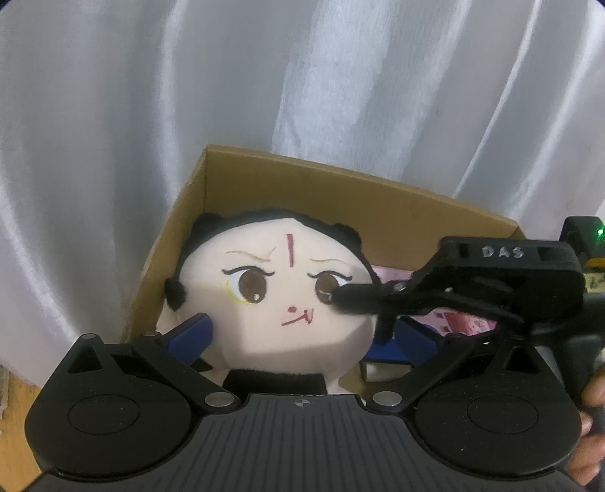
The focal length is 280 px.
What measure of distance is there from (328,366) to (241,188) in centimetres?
16.9

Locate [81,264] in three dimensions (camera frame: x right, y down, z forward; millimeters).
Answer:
(-238, 13, 228)

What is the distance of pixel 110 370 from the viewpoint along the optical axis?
61 millimetres

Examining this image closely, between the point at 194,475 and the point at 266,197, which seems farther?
the point at 266,197

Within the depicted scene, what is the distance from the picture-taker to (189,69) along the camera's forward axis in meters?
0.201

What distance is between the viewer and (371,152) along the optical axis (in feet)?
0.932

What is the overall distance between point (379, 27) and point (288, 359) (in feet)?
0.908

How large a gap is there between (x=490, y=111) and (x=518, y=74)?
0.083 m

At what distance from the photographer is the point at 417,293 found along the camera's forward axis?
12.6 centimetres

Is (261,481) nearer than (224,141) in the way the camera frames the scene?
Yes

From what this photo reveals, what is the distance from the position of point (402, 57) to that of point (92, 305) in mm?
424

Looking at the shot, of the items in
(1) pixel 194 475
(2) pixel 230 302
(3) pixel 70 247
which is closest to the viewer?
(1) pixel 194 475

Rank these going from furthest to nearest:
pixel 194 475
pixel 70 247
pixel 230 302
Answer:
pixel 70 247
pixel 230 302
pixel 194 475

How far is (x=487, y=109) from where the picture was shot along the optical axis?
27.6 cm

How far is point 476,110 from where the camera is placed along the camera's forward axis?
272 mm

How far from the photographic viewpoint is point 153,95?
0.204 meters

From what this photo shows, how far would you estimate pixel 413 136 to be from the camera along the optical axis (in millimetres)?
279

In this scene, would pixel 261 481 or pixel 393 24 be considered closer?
pixel 261 481

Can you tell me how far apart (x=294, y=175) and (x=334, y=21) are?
0.493 ft

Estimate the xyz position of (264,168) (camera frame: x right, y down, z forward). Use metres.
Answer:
(-0.037, -0.072, 0.238)

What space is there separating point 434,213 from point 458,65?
17.3 centimetres

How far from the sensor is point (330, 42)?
202mm

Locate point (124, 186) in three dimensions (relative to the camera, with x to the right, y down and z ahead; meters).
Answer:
(-0.181, -0.065, 0.233)
